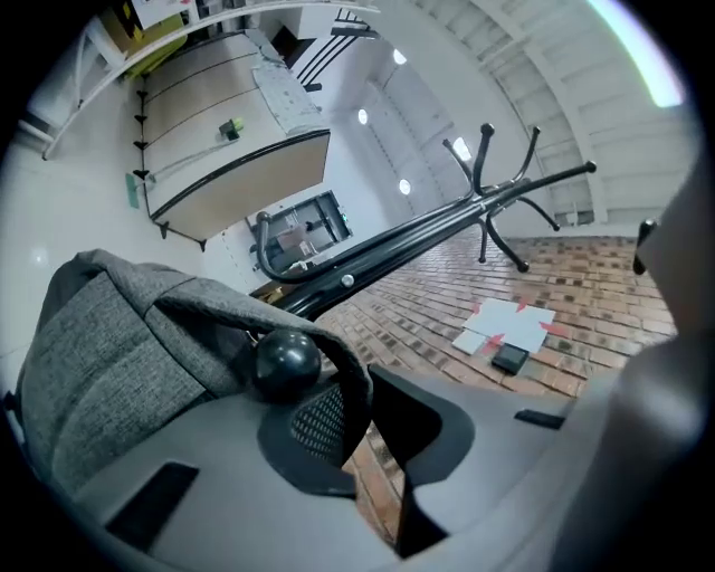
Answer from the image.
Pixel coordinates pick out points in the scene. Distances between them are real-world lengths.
- Distance (the point at x=302, y=219, the point at x=320, y=141): 13.4 feet
- depth at the point at x=358, y=323: 3.4 feet
- distance from camera to the point at x=320, y=141: 4.2 feet
